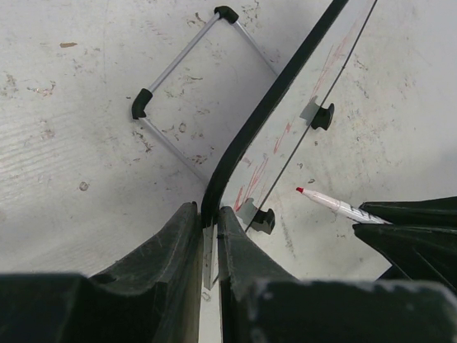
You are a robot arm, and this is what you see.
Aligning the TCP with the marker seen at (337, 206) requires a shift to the right.
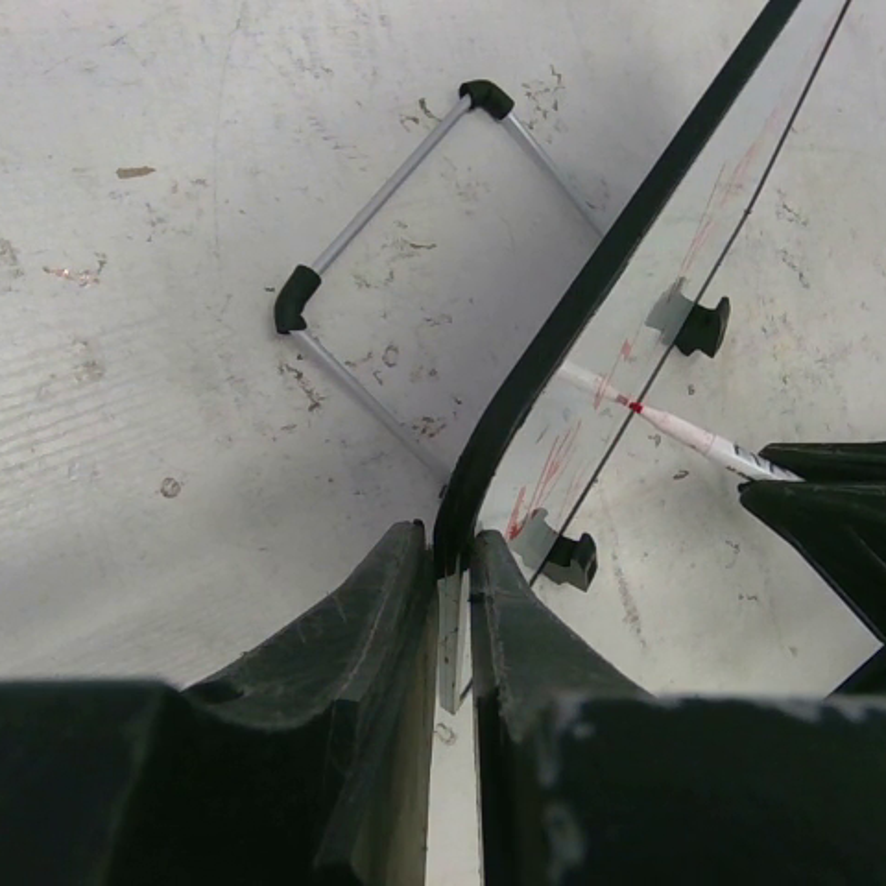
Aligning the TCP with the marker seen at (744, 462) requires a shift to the right.
